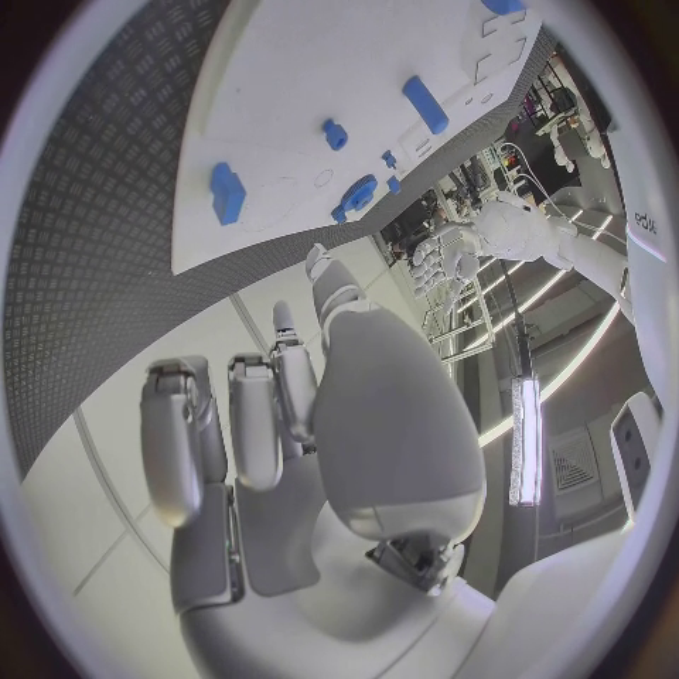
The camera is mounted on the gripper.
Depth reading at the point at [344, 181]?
21.0 centimetres.

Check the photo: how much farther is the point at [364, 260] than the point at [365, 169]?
104.3 centimetres.

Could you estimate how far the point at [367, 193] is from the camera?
24.5 centimetres.

